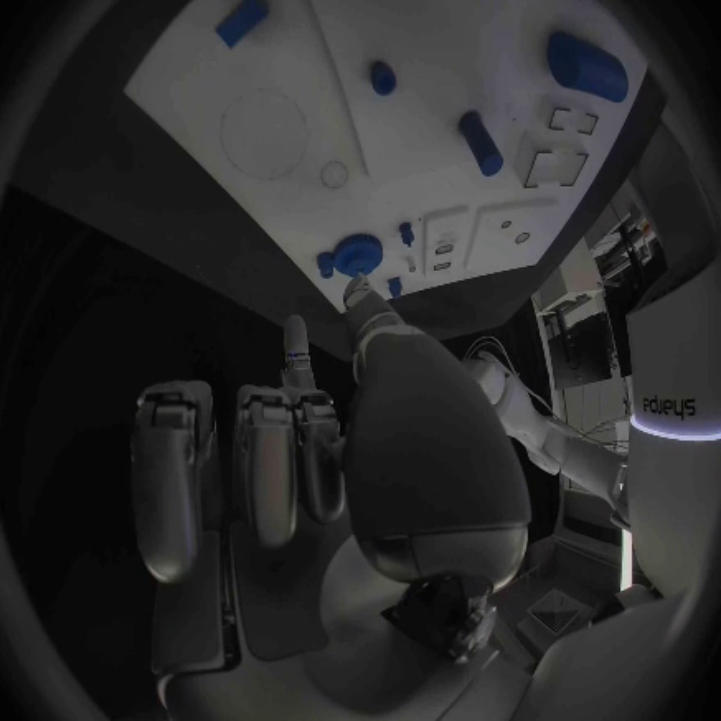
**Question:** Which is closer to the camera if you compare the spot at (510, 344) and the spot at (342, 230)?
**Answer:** the spot at (342, 230)

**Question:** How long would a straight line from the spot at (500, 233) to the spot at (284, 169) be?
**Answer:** 10.1 in

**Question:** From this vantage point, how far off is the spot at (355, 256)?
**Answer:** 9.5 in

